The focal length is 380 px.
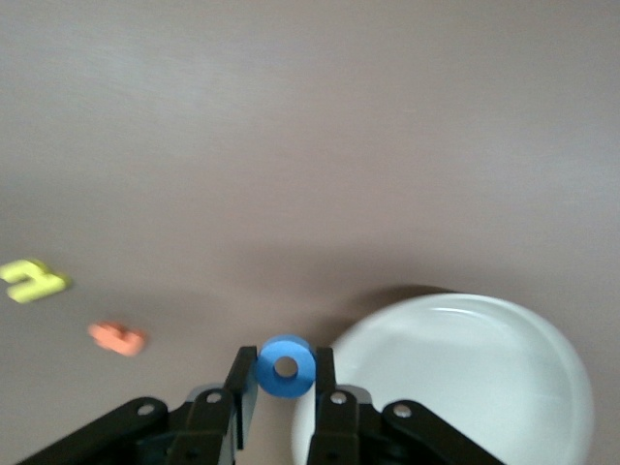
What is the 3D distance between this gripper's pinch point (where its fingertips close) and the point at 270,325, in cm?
9.6

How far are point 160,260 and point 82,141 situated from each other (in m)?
0.09

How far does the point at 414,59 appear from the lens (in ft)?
0.78

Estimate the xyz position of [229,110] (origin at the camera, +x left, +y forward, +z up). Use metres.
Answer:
(0.053, 0.236, 0.078)

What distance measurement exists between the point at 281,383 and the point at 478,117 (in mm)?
205

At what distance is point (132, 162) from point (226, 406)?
0.18 m

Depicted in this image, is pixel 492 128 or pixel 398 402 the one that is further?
pixel 492 128

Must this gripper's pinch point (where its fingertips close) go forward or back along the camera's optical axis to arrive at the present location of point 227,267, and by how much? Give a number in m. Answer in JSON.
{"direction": "forward", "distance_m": 0.087}

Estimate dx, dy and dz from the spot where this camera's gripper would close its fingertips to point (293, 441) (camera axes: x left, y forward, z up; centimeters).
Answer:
(0.3, 10.6, -9.0)

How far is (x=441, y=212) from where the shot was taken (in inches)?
9.93

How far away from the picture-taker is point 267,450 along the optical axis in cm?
27.2

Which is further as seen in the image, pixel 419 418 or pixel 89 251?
pixel 89 251

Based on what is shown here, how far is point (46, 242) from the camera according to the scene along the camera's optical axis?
0.796 feet

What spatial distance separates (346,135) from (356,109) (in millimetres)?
17

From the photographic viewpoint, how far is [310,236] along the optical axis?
0.25 metres

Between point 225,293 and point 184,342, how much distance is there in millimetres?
45

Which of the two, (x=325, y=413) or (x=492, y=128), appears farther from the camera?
(x=492, y=128)

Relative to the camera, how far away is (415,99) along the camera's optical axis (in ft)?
0.79

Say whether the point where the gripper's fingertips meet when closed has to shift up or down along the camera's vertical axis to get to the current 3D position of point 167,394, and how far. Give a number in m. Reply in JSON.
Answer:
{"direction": "down", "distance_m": 0.054}

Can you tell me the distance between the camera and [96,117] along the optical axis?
233mm

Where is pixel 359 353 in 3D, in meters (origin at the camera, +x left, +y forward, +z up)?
(-0.032, 0.252, -0.080)

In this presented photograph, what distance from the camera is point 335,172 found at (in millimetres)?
245

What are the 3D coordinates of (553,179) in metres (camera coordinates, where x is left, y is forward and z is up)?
(-0.164, 0.253, 0.037)

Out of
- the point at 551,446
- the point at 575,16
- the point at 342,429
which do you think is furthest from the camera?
the point at 551,446

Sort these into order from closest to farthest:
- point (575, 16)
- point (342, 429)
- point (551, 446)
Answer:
point (342, 429) < point (575, 16) < point (551, 446)

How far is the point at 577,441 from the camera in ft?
0.85

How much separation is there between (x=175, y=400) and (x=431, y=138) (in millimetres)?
252
